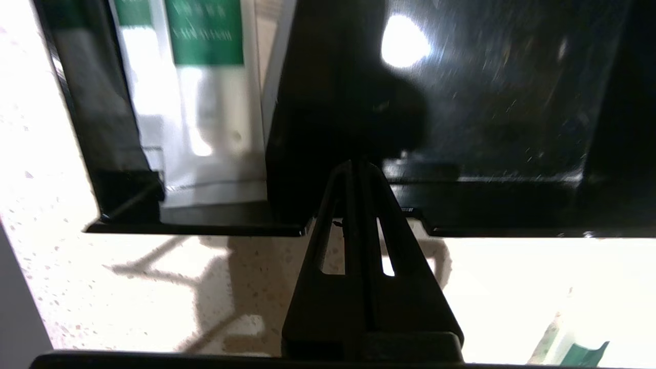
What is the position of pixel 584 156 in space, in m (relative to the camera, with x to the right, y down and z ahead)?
(0.109, -0.015, 0.141)

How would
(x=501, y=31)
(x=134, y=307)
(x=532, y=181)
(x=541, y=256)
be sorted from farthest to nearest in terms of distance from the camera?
1. (x=134, y=307)
2. (x=541, y=256)
3. (x=532, y=181)
4. (x=501, y=31)

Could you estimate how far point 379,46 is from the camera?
133 mm

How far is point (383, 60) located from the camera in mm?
135

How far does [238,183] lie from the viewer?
0.486ft

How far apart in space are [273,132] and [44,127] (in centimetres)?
11.8

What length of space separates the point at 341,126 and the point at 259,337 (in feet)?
0.49

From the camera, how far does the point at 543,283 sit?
0.18 meters

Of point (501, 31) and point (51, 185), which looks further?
point (51, 185)

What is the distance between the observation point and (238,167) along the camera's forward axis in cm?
14.7

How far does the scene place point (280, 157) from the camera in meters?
0.15

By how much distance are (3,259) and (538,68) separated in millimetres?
300

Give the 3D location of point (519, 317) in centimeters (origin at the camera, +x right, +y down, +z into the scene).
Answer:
(10.6, 7.1, 18.5)

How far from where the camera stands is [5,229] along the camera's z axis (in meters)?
0.19

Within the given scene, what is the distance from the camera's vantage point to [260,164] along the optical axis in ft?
0.50

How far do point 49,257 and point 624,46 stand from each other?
1.014ft

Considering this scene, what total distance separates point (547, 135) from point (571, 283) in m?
0.09

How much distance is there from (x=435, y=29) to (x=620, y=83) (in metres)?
0.07

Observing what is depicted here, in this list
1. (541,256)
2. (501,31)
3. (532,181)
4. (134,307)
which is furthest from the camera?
(134,307)

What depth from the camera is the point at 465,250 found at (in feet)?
0.58

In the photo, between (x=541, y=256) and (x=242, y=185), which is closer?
(x=242, y=185)

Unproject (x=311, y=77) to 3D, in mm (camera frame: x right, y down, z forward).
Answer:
(-7, -47, 140)

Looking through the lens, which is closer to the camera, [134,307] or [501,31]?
[501,31]
